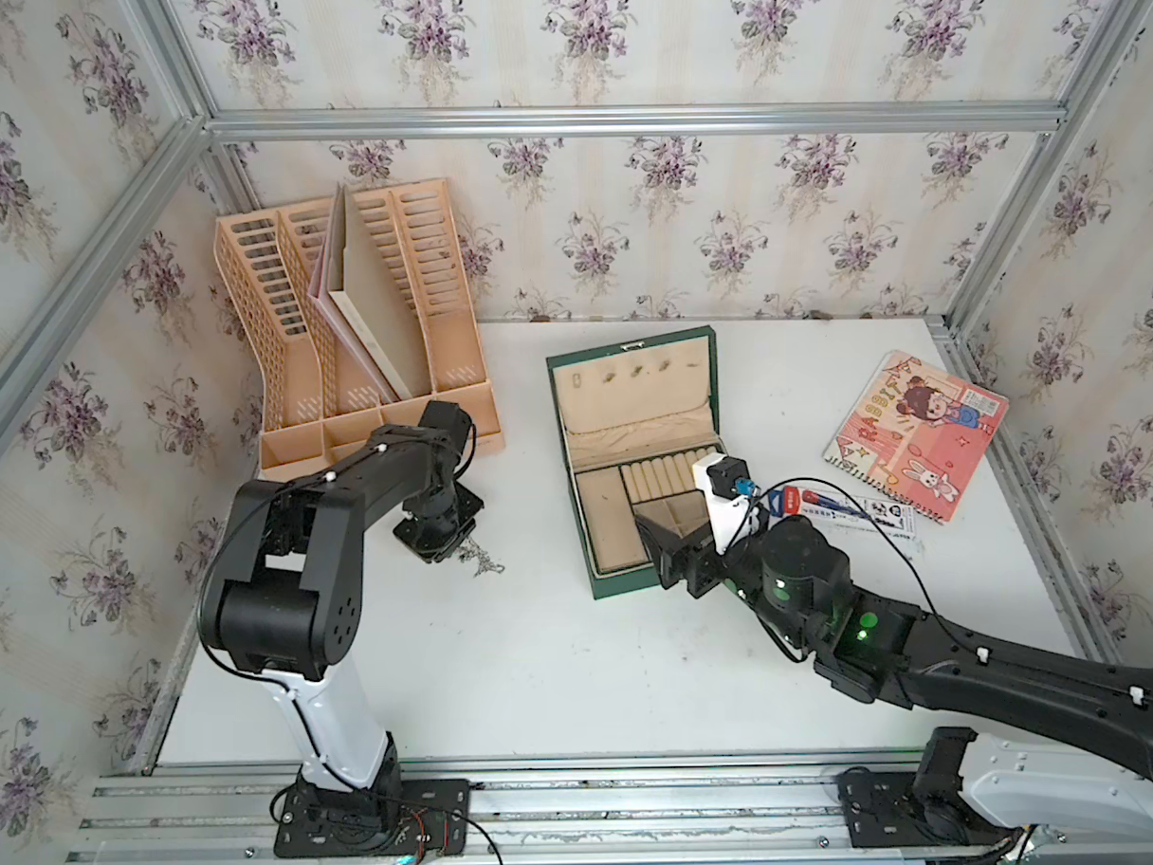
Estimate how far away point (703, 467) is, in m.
0.654
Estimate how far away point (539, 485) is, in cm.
100.2
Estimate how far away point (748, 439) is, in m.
1.061
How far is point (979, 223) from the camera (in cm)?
113.8
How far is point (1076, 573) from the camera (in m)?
0.987
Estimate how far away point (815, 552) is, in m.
0.575
